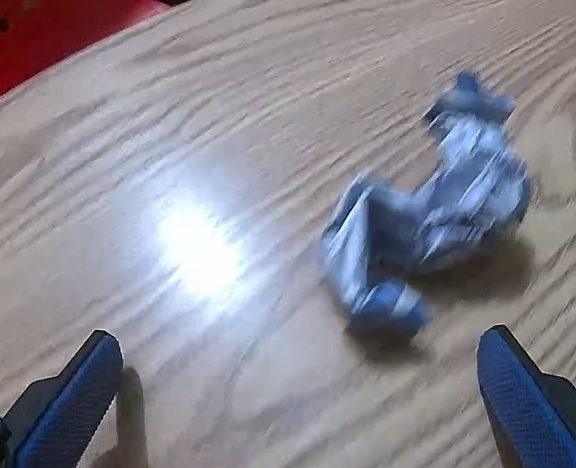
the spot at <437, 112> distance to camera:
13.0 centimeters
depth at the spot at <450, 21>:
21.2 centimeters
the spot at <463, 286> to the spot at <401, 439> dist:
5.2 centimeters
